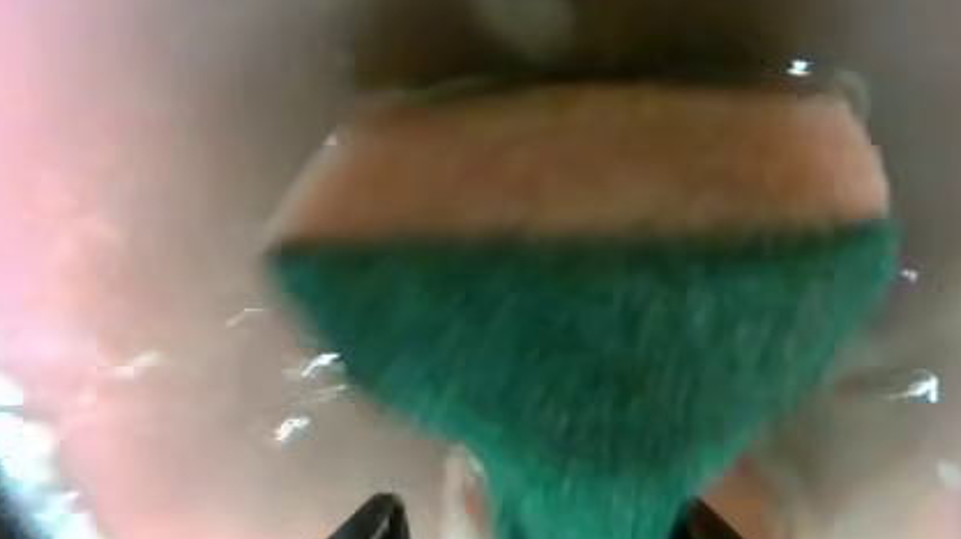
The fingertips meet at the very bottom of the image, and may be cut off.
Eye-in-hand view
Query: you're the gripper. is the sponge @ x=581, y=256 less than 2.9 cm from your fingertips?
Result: no
